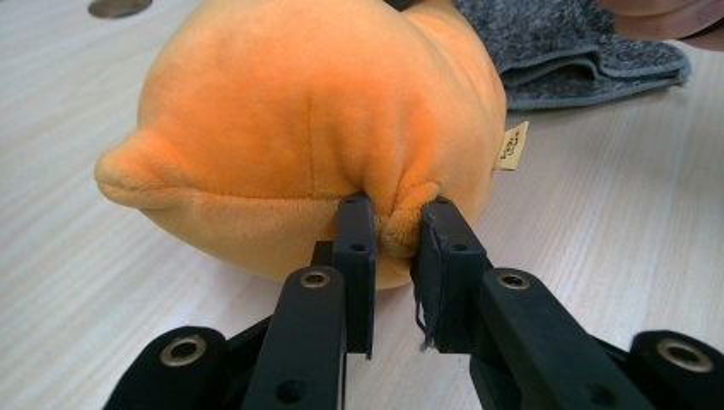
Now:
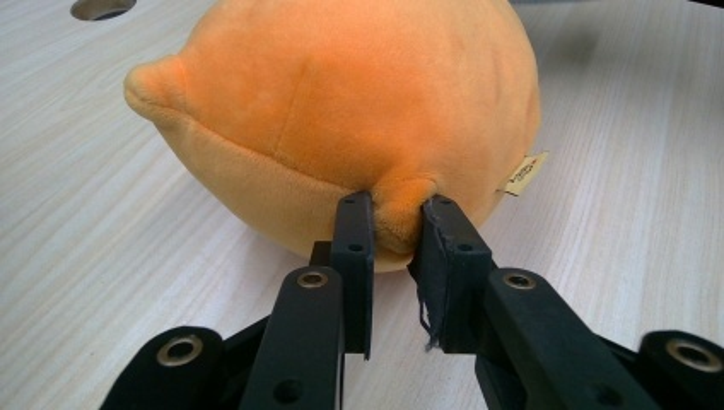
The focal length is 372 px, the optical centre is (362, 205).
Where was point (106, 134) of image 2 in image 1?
[101, 129]
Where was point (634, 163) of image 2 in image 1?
[645, 198]
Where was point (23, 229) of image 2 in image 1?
[0, 219]
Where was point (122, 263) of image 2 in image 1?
[94, 262]
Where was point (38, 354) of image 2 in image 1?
out of view
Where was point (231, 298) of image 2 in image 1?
[200, 307]
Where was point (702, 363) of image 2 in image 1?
on the gripper
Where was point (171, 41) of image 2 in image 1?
hidden
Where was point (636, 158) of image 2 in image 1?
[648, 192]
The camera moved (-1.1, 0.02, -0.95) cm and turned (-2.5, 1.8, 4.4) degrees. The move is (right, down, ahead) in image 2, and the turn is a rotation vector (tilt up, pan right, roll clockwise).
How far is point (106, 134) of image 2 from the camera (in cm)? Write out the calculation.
In image 1: (101, 129)
Lens distortion: small
Corrected for the turn = (101, 129) rotated by (2.5, -1.8, -4.4) degrees = (75, 131)
Parallax in x = 75 − 106 = -31 px
Pixels from centre = 75 − 362 = -287 px
Depth = (focal length × move right − pixels from centre × move ahead) ÷ parallax = (372 × (-1.1) − (-287) × (-0.95)) ÷ (-31) = (-409.2 − 272.65) ÷ (-31) = -681.85 ÷ (-31) = 22.0 cm
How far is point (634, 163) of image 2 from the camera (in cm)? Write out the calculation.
In image 1: (645, 198)
Lens distortion: small
Corrected for the turn = (645, 198) rotated by (2.5, -1.8, -4.4) degrees = (626, 161)
Parallax in x = 626 − 634 = -8 px, too small to triangulate
Depth by eye ≈ 20.4 cm
